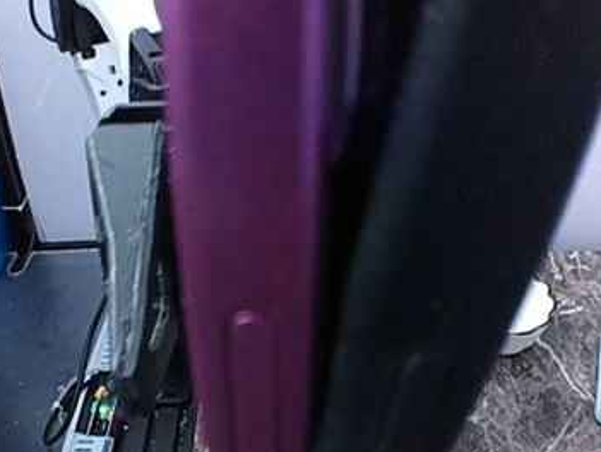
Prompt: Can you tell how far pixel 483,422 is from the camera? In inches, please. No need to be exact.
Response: 22 in

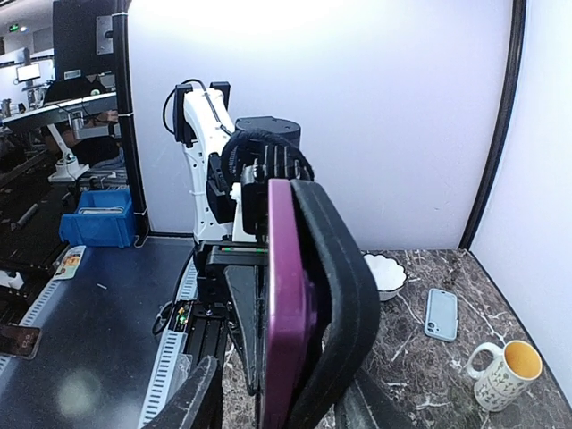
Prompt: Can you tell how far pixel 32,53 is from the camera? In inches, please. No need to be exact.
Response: 113 in

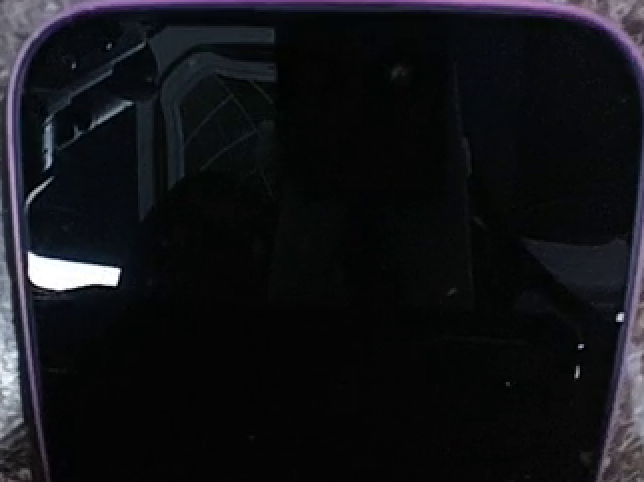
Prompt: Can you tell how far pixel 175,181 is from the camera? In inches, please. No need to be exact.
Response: 3 in

